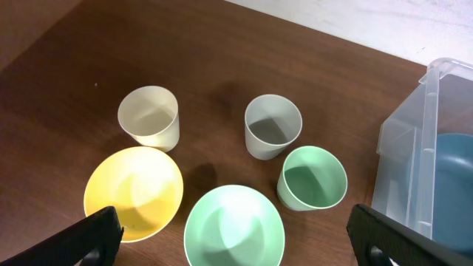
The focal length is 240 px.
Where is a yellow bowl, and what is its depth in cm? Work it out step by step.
Pixel: (135, 185)
Edges: (99, 165), (171, 218)
Size in the image = sqrt((171 - 99)^2 + (218 - 165)^2) = 89 px
Actual size ≈ 11.8 cm
Distance = focal length * actual size / size in the image = 240 * 11.8 / 89 = 31.8 cm
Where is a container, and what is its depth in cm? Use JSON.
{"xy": [434, 113], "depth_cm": 25.8}
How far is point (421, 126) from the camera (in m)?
0.261
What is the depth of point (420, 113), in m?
0.274
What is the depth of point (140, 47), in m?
0.479
